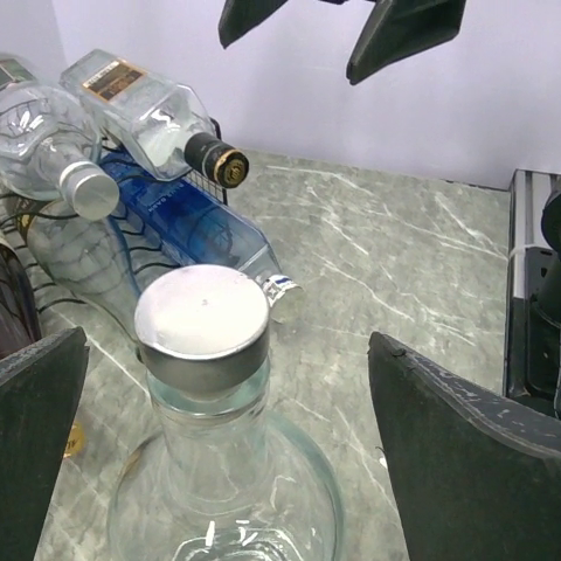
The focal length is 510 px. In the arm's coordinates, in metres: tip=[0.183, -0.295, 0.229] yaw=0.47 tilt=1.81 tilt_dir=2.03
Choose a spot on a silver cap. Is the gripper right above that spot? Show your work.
Silver cap: pixel (201, 314)
Spot straight below the gripper: (225, 342)
Offset right in the image ≈ -0.003 m
Offset up in the image ≈ -0.017 m, after correcting for the viewing angle (in raw pixels, the point is above the landing spot)
Image right, in the arm's axes = (cos(yaw), sin(yaw)) = (cos(0.47), sin(0.47)) = (0.892, 0.453)
Image up, in the arm's axes = (-sin(yaw), cos(yaw)) = (-0.453, 0.892)
Move = offset right · image right + offset up · image up = -0.003 · (0.892, 0.453) + (-0.017) · (-0.453, 0.892) = (0.005, -0.017) m
Goal = tip + move = (0.183, -0.295) + (0.005, -0.017) = (0.188, -0.312) m
Distance to move = √(0.005² + (-0.017)²) = 0.018 m
Lined up (within 0.02 m)? 0.018 < 0.02, so yes
